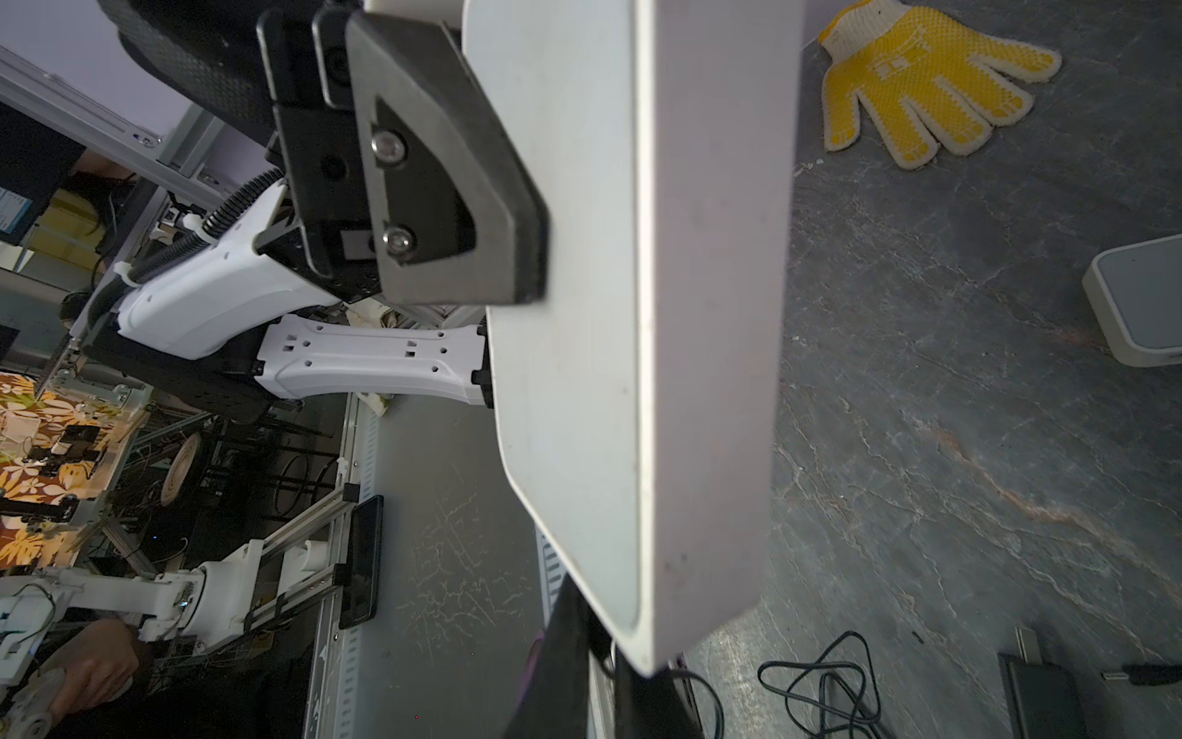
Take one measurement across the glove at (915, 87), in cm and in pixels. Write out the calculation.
Physical size ≈ 18.9 cm
Edge pixels: (830, 67), (1024, 114)
Size in pixels = √((1024 - 830)² + (114 - 67)²) = 200 px
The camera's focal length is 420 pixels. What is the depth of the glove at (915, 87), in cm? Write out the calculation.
Distance from the camera = focal length · physical size / size in pixels = 420 · 18.9 / 200 = 39.7 cm
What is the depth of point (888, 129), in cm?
40.3
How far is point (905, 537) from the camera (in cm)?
29.3
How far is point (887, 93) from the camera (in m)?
0.416
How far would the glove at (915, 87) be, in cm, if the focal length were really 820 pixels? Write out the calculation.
Distance from the camera = focal length · physical size / size in pixels = 820 · 18.9 / 200 = 77.5 cm
